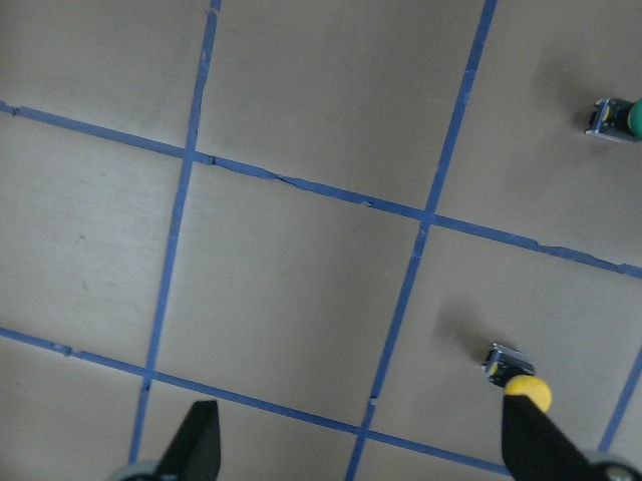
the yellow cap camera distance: 15.8 in.
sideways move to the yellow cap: 6.6 in right.
